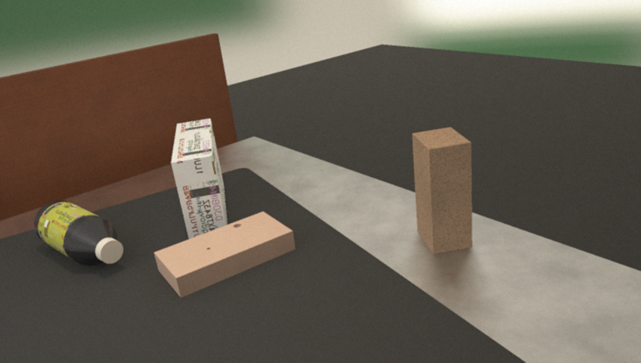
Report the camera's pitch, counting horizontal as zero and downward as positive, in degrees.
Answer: 23
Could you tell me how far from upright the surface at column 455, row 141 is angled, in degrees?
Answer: 88
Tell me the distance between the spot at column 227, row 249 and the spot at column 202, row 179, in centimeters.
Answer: 11
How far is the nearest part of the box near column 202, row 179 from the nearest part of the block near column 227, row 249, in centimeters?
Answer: 2
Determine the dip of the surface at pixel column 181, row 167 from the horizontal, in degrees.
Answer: 90
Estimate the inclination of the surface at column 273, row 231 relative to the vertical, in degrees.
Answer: 90
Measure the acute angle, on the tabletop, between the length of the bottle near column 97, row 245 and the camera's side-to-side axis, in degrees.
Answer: 43
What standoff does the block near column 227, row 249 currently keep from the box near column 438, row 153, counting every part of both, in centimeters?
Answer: 16
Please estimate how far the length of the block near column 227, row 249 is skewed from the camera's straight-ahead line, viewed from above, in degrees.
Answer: 59
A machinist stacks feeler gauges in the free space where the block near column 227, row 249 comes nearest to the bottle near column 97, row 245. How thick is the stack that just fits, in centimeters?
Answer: 4
